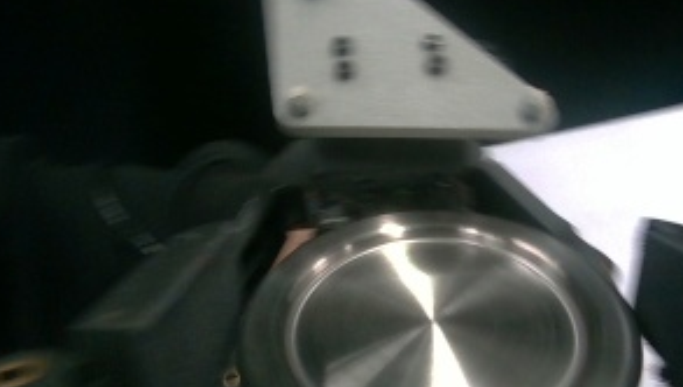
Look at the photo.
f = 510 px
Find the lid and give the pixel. (x=434, y=336)
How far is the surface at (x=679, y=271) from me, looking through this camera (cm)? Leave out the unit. 7.9
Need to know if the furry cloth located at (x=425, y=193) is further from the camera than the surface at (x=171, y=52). Not in the image.
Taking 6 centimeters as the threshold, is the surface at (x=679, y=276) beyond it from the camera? Yes.
